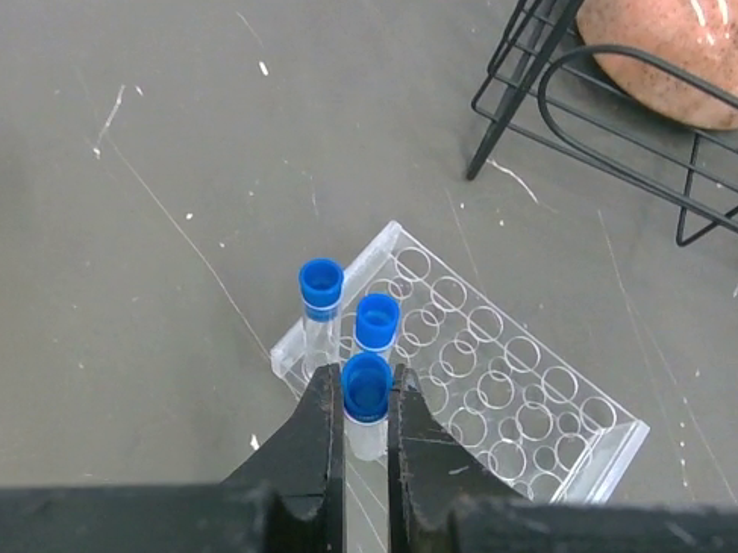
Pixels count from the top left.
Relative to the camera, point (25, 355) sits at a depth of 239 mm.
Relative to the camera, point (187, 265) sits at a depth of 263 mm.
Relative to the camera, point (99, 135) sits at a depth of 280 mm.
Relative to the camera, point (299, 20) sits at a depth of 321 mm.
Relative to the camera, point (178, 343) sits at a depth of 250 mm.
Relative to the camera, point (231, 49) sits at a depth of 308 mm.
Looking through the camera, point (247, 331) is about 256 mm away.
